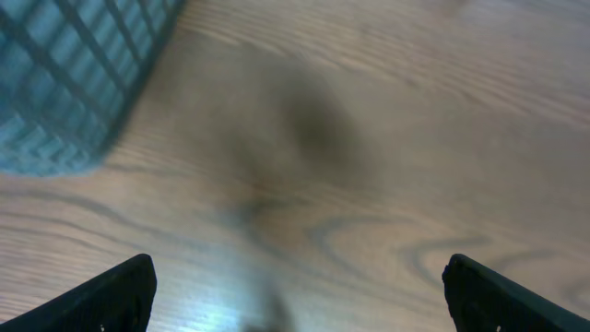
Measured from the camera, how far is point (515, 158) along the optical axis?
15.34 inches

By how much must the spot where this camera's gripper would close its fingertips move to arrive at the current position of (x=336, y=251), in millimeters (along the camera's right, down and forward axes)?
(45, 59, 233)

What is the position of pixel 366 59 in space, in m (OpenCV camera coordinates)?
(0.094, -0.145, 0.404)

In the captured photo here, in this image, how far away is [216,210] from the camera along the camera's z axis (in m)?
0.33

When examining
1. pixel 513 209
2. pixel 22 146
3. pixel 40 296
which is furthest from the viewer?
pixel 513 209

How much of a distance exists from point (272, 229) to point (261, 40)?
24.4 centimetres

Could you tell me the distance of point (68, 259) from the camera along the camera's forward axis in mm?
295

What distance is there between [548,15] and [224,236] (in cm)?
59.2

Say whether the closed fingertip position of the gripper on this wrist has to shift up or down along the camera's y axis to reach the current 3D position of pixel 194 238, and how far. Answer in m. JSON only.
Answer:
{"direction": "down", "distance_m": 0.042}

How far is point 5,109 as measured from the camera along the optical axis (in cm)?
18.4

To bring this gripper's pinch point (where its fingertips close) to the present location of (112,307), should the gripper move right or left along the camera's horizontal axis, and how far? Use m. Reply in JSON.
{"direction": "left", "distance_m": 0.047}

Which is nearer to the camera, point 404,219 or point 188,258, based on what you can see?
point 188,258

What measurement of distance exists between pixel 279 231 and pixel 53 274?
22.5cm

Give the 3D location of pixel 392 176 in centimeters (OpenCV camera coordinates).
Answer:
(11.5, 1.2, 36.1)

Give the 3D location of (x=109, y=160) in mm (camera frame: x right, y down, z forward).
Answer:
(-206, -6, 326)

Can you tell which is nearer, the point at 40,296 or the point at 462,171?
the point at 40,296

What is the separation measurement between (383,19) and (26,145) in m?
0.43

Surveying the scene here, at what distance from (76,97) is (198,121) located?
0.13 metres

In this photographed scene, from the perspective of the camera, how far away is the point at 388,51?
1.352 ft

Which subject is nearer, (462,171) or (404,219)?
(404,219)

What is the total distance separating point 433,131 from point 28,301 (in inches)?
18.74

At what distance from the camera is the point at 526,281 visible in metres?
0.34

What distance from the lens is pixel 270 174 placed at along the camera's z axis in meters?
0.34

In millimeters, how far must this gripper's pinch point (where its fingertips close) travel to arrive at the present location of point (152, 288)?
46

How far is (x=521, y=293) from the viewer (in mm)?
67

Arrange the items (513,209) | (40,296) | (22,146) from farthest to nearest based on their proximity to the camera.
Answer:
(513,209), (40,296), (22,146)

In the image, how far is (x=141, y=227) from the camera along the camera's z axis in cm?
31.1
